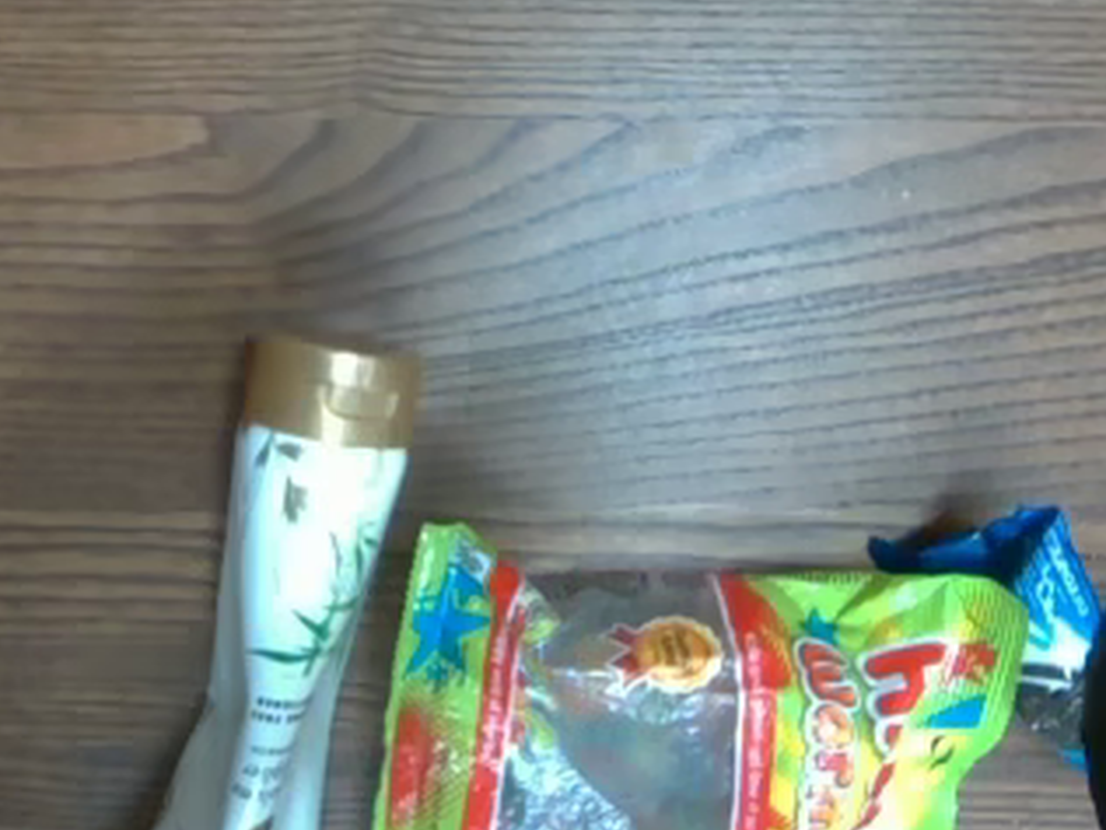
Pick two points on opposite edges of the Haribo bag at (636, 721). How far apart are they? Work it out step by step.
Real size ~ 16.4 cm
Endpoints: (392, 697), (977, 756)
Apparent size = sqrt((977 - 392)**2 + (756 - 697)**2) = 588 px
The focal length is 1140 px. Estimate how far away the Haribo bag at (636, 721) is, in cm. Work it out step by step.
Distance from the camera = focal length * real size / apparent size = 1140 * 16.4 / 588 = 31.8 cm
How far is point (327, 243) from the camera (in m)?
0.354
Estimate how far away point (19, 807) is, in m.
0.342
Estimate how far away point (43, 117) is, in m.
0.355
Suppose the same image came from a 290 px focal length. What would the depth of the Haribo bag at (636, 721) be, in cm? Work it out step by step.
Distance from the camera = focal length * real size / apparent size = 290 * 16.4 / 588 = 8.1 cm
